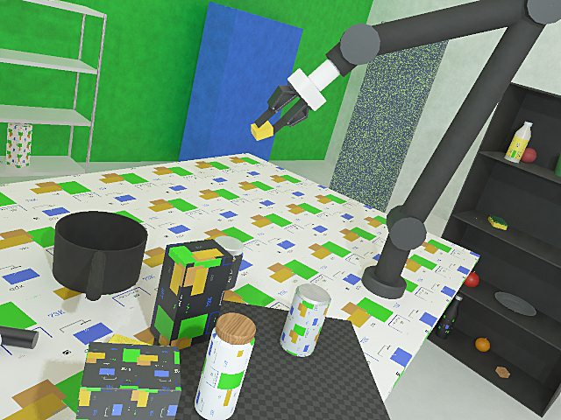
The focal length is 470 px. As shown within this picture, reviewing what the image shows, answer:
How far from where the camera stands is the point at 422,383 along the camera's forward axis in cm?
191.1

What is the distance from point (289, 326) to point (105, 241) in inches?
17.65

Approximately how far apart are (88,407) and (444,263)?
1.23 meters

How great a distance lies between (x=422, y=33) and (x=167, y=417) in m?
0.88

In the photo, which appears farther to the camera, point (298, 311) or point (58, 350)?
point (298, 311)

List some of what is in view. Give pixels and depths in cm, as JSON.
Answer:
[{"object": "can", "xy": [305, 319], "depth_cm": 83.1}, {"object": "box", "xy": [190, 292], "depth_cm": 75.6}, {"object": "pot", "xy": [98, 237], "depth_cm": 100.7}, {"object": "jar", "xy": [224, 366], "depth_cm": 63.8}]

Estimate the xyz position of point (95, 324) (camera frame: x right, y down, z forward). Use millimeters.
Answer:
(-316, 196, 808)

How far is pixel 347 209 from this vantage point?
5.660ft

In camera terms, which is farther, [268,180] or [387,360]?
[268,180]

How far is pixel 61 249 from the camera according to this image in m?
0.86

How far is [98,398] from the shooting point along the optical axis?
475 mm

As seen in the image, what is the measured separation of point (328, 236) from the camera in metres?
1.44

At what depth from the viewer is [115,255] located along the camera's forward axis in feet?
2.82

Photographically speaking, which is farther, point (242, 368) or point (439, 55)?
point (439, 55)

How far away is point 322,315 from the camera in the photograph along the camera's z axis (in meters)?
0.84

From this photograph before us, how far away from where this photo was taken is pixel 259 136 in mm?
1099

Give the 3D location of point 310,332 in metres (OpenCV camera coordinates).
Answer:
(0.054, 0.220, 0.842)

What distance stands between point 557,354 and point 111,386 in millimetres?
2175
